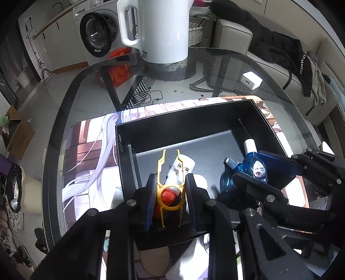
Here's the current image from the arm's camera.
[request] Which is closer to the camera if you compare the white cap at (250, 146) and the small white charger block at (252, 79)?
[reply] white cap
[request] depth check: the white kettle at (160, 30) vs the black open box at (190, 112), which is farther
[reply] white kettle
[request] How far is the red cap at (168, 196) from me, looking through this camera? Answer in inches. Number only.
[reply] 5.7
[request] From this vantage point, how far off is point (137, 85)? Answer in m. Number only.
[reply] 0.278
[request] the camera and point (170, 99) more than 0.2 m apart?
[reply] yes
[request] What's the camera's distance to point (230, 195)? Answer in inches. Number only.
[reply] 6.1
